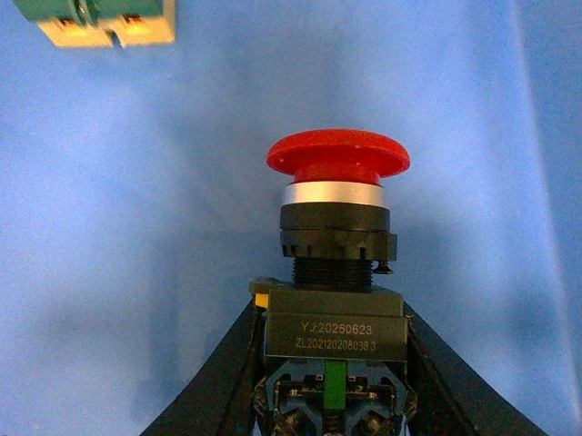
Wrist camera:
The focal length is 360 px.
Query: If I'm looking through this camera, how far away is the button at (337, 226)? A rough figure will do. Write numbers in words.
Result: Eight centimetres
Query: i need the depth for the surface at (15, 339)
A rough figure will do. Write numbers in words.
Result: Eleven centimetres
Query: What's the depth of the surface at (112, 99) in this frame? A rough figure will do. Write numbers in words.
Result: Twelve centimetres
